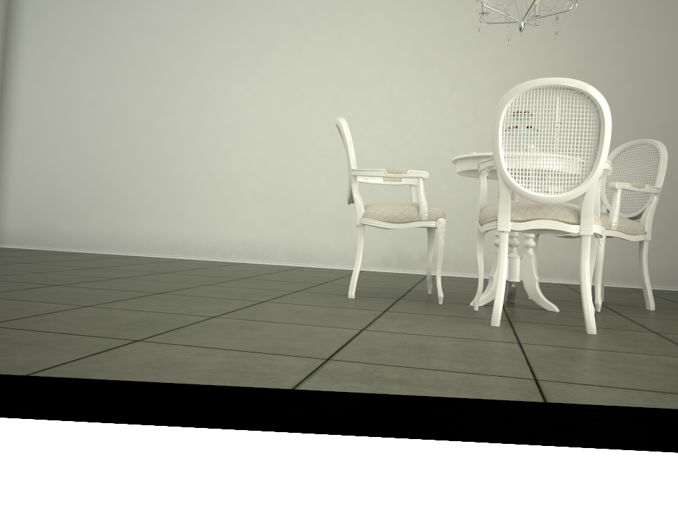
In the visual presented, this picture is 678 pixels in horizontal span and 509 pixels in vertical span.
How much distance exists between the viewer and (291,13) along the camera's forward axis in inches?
241

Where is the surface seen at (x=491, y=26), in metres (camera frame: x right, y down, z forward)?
(1.47, -2.19, 5.70)

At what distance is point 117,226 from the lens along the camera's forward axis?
660 centimetres

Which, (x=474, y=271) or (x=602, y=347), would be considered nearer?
(x=602, y=347)

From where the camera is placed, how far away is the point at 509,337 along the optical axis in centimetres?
240

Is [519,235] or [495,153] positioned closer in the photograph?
[495,153]

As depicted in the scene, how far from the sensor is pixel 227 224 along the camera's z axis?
6.33 m

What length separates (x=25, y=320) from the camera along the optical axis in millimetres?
2234

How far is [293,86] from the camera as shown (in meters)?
6.14

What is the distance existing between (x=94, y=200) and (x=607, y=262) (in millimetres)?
5261

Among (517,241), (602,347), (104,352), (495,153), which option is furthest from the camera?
(517,241)

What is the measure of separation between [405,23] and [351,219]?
203 cm

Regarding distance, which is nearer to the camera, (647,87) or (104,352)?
(104,352)

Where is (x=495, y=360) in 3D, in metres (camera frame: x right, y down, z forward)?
(0.49, 0.33, 1.95)

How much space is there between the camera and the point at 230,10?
6264 millimetres

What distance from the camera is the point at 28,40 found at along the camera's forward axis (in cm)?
679

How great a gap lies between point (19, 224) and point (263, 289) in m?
4.44

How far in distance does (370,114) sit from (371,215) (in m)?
2.79

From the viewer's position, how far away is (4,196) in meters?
6.90

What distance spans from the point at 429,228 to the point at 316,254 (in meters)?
2.37

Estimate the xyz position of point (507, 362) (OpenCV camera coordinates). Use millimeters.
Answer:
(518, 330, 1924)

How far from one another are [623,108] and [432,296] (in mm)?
3059

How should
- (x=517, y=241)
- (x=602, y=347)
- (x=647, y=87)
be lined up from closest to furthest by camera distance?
(x=602, y=347), (x=517, y=241), (x=647, y=87)
